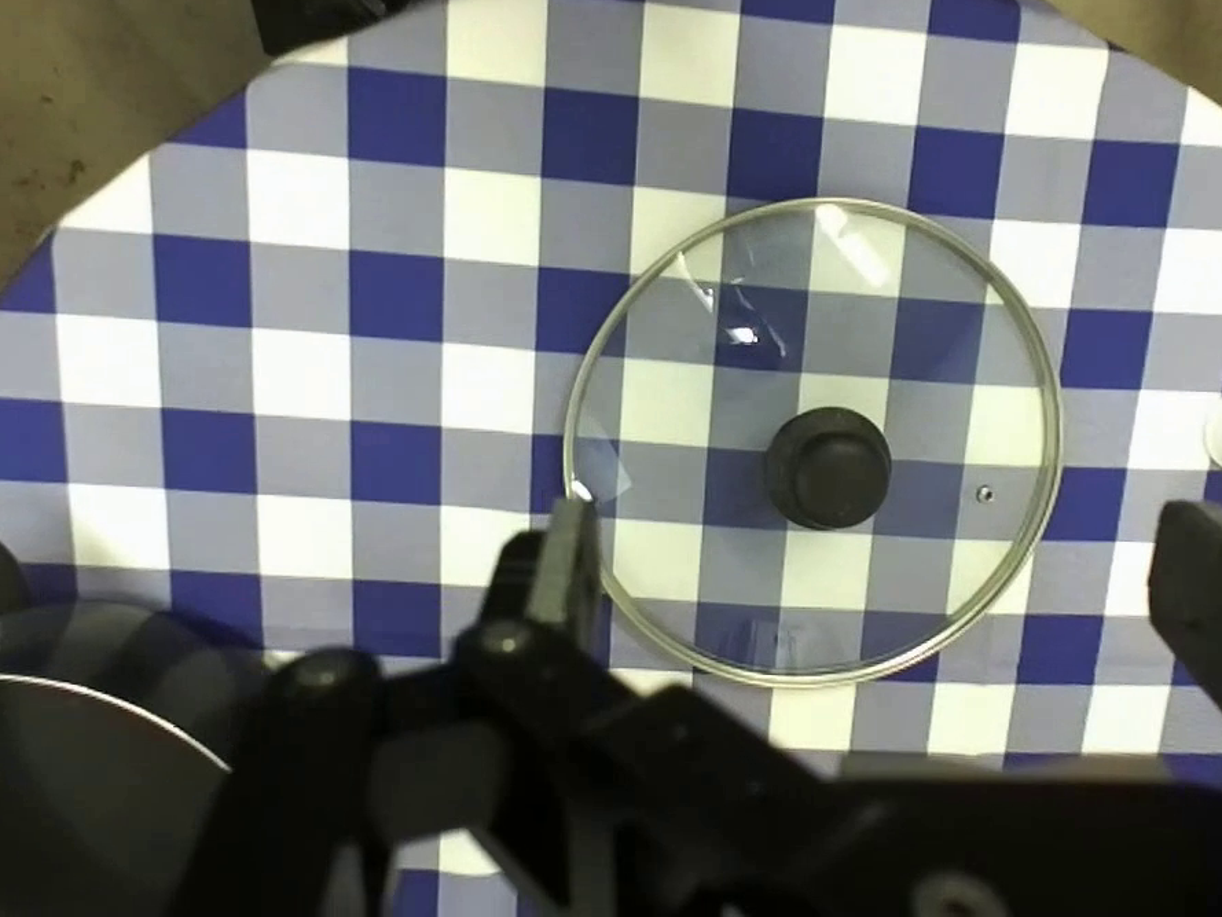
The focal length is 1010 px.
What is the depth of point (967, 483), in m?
0.51
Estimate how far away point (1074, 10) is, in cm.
115.0
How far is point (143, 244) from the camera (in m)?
0.46
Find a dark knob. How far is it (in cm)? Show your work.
Position in the image: (828, 458)
Opposite edges: (764, 468), (890, 468)
Span in the image = 890 − 764 = 126 px
Real span ≈ 6.0 cm
Depth = focal length × real span / span in the image = 1010 × 6.0 / 126 = 48.1 cm
